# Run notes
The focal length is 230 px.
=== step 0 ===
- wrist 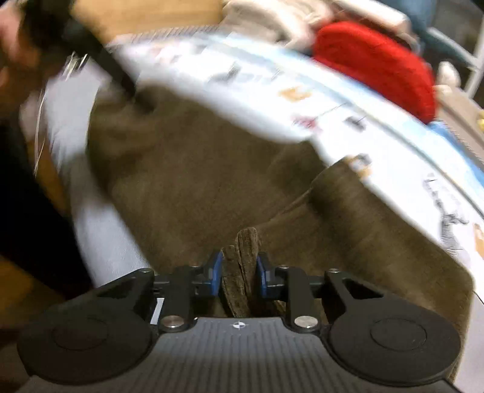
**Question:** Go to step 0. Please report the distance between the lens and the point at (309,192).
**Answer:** 10.2 inches.

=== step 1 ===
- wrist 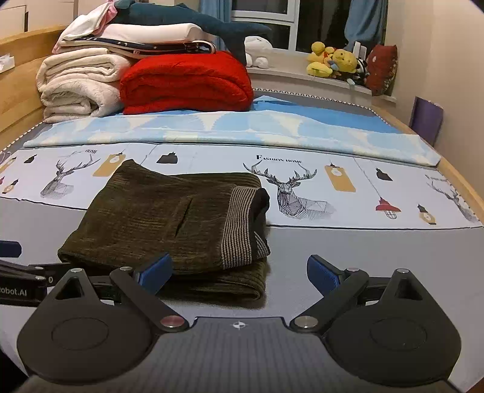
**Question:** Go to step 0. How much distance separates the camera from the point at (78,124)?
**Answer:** 13.1 inches.

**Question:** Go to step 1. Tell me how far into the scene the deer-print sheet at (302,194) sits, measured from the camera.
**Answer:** 19.1 inches.

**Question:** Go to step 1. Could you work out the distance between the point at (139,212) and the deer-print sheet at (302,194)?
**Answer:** 13.2 inches.

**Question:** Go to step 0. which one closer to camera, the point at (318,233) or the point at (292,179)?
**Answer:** The point at (318,233).

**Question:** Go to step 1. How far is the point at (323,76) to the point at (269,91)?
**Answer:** 14.8 inches.

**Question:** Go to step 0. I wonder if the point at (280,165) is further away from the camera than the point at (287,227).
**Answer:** Yes.

